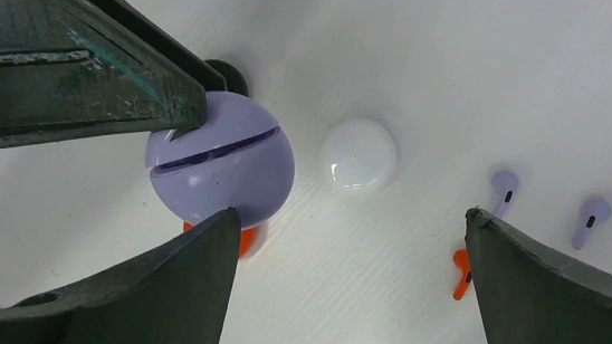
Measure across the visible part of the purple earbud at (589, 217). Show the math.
Actual size ≈ 2.9 cm
Opposite edges: (573, 236), (605, 200)
Apparent size = √((605 − 573)² + (236 − 200)²) = 48 px
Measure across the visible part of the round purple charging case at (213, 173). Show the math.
Actual size ≈ 4.5 cm
Opposite edges: (168, 207), (278, 125)
Apparent size = √((278 − 168)² + (207 − 125)²) = 137 px
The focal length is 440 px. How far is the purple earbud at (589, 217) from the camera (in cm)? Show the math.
Distance = focal length × actual size ÷ apparent size = 440 × 2.9 ÷ 48 = 26.6 cm
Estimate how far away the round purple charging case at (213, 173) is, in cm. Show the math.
Distance = focal length × actual size ÷ apparent size = 440 × 4.5 ÷ 137 = 14.5 cm
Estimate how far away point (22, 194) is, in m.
0.331
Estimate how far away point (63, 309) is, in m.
0.065
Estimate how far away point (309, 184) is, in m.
0.297
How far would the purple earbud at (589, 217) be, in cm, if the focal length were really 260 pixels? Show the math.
Distance = focal length × actual size ÷ apparent size = 260 × 2.9 ÷ 48 = 15.7 cm
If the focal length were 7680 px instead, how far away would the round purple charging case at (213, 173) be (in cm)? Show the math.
Distance = focal length × actual size ÷ apparent size = 7680 × 4.5 ÷ 137 = 252.3 cm
